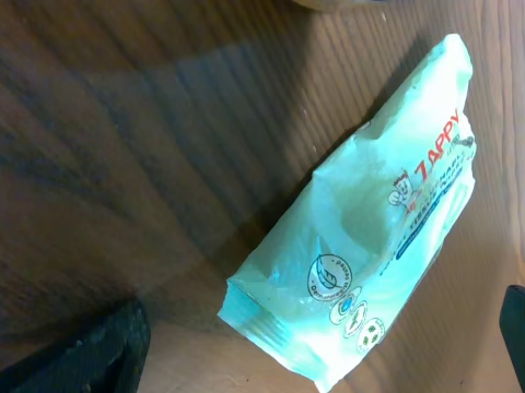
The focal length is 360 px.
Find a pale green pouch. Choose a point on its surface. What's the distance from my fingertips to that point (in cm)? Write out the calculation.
Where the fingertips would meet: at (312, 325), depth ~ 9.5 cm
Pale green pouch: at (322, 285), depth ~ 11.0 cm
Ahead = object depth - fingertip depth = 11.0 - 9.5 = 1.5 cm
Right of the fingertips ~ 0.3 cm
Down from the fingertips ~ -0.7 cm
Distance = sqrt(ahead**2 + right**2 + down**2) = sqrt(1.5**2 + 0.3**2 + (-0.7)**2) = 1.7 cm
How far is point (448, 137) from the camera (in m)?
0.135
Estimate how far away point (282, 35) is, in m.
0.108
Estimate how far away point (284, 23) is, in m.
0.107
